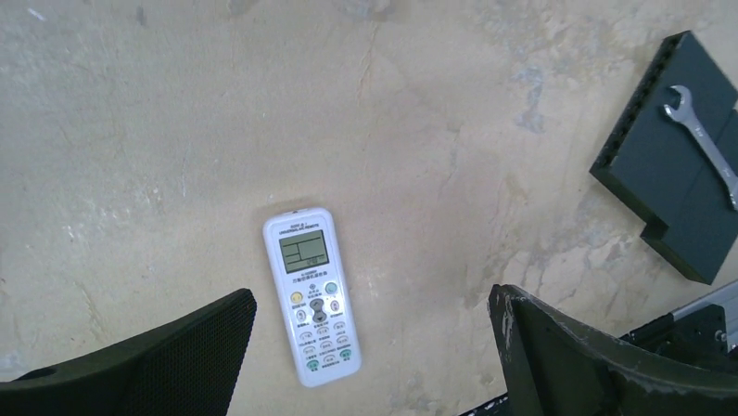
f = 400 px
How much farther forward along the gripper's pointing direction is the black block @ <686, 157> than the fingertips? Answer in cm. Answer: About 22.9 cm, forward only.
Please estimate how far the silver spanner @ <712, 148> lies ahead of the gripper tips along its pointing axis. Answer in cm. Answer: Roughly 23.9 cm.
On which side, left or right, of the fingers is the black block @ <686, 157>? Answer: Looks like right.
